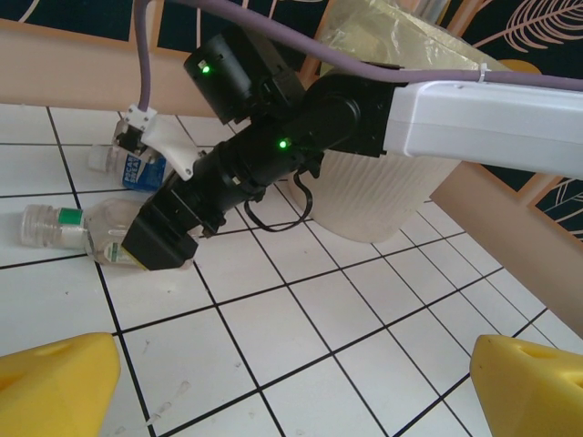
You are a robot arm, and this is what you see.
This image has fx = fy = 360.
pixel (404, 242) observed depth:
63.9 centimeters
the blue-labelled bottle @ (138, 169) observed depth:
43.7 centimeters
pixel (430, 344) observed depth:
47.3 centimeters
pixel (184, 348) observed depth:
34.4 centimeters
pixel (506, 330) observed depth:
56.2 centimeters
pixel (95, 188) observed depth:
45.2 centimeters
